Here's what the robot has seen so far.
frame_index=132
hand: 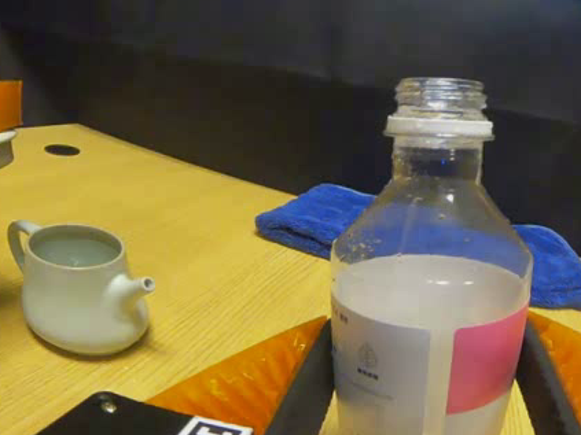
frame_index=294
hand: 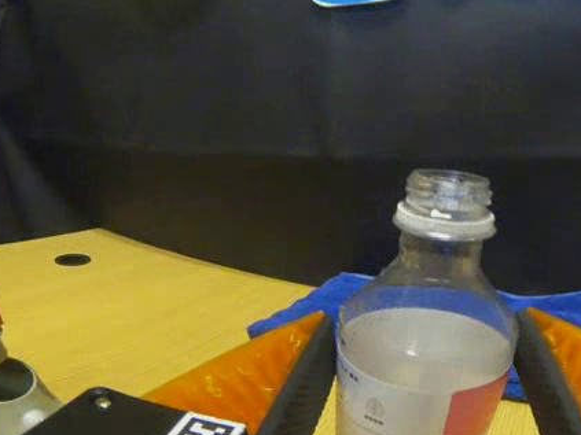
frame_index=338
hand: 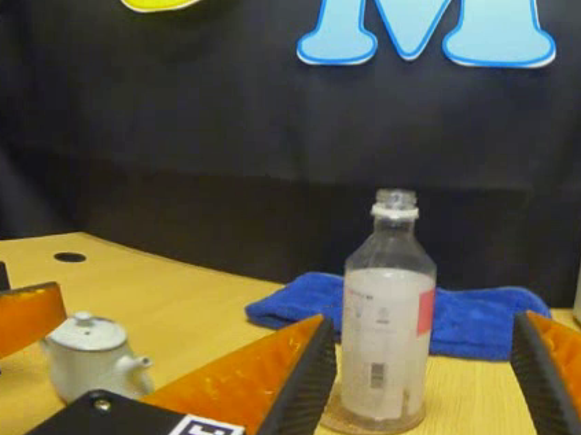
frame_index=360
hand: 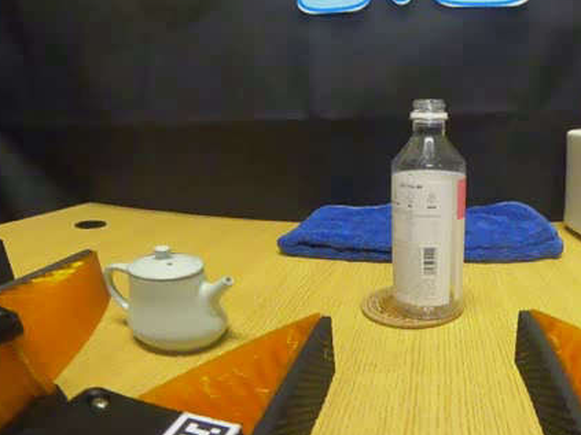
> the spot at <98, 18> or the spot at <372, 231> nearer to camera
the spot at <372, 231>
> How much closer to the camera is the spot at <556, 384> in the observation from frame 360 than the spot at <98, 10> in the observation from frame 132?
52.5 centimetres
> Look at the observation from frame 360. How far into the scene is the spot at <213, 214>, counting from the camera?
76.0 centimetres
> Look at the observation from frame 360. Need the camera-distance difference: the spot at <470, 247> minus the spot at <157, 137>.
-22.5 centimetres
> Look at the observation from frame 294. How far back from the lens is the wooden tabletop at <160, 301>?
50.7 centimetres
